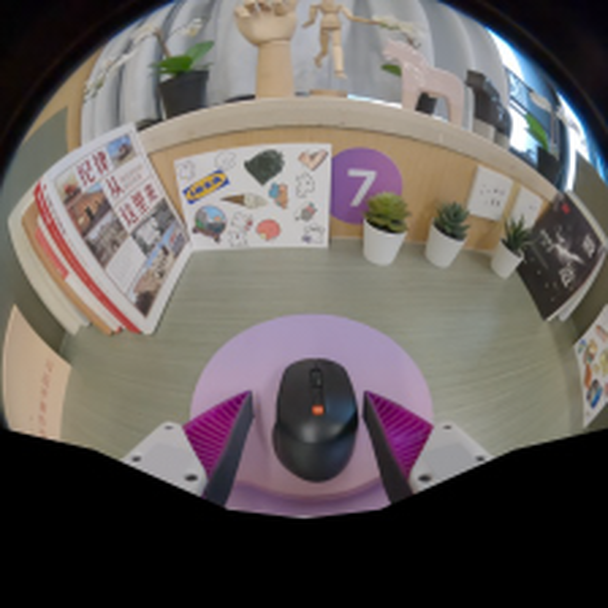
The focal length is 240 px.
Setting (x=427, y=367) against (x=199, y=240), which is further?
(x=199, y=240)

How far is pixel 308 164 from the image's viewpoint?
263mm

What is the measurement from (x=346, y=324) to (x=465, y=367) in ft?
0.50

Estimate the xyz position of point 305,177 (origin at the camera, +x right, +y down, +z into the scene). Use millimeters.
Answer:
(1, -161, 275)

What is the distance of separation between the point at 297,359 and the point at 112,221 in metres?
0.26

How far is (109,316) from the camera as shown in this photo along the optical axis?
224 millimetres

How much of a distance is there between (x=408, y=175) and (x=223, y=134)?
0.25m

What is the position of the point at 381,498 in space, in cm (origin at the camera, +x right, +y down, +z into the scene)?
(6.0, 15.3, 12.9)

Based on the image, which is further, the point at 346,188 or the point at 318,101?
the point at 346,188

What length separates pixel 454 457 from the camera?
65 millimetres

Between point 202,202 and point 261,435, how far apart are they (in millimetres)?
300

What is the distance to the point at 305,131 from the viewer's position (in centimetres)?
23.2

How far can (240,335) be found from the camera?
24.6 cm

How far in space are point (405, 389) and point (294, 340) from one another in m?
0.12

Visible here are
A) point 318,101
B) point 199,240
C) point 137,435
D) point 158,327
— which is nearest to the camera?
point 137,435

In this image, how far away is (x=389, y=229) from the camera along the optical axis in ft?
0.94

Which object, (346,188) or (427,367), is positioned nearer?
(427,367)

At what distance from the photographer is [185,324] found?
260 millimetres

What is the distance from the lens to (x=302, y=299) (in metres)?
0.28

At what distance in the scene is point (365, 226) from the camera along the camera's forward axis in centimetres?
29.5

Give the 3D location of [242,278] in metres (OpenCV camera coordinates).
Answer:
(-0.081, -0.033, 0.305)

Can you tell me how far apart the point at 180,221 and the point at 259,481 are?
0.35 metres

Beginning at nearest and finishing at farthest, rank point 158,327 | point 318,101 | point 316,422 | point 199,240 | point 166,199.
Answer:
point 316,422
point 318,101
point 158,327
point 166,199
point 199,240
